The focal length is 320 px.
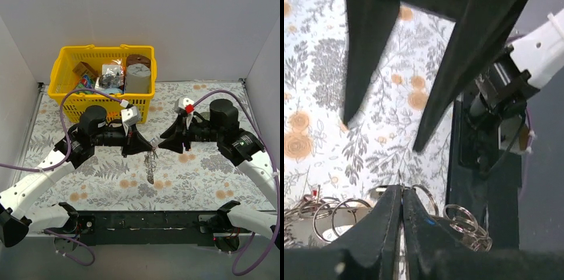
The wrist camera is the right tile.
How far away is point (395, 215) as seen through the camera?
4.09 inches

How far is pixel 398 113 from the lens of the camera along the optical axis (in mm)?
533

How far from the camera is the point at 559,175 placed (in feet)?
1.891

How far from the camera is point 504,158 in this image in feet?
1.811

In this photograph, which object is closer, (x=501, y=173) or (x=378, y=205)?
(x=378, y=205)

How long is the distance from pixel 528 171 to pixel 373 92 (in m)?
0.301

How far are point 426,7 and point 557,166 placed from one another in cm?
49.1

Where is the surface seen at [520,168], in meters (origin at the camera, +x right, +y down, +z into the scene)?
(0.167, 0.050, 0.554)

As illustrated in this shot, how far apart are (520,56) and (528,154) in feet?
0.655

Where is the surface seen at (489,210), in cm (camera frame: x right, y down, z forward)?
(10.2, 11.0, 49.5)

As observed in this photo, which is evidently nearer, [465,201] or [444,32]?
[465,201]

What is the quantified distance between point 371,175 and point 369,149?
0.145 ft

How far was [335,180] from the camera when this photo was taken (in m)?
0.443

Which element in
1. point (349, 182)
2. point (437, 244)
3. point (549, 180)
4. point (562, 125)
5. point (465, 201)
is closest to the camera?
point (437, 244)

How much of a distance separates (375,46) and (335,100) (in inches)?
15.02

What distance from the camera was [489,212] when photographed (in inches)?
19.41

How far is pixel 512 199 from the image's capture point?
517 millimetres

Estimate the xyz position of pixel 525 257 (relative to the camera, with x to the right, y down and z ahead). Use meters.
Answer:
(0.011, 0.012, 0.033)

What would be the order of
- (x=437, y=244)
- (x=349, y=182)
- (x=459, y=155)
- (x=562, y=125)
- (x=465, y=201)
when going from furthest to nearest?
(x=562, y=125)
(x=459, y=155)
(x=465, y=201)
(x=349, y=182)
(x=437, y=244)

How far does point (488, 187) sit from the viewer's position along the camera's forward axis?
1.690 ft

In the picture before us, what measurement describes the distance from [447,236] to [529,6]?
0.730 m

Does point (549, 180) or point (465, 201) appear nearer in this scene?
point (465, 201)

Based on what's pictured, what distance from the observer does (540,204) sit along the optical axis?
53.3 centimetres
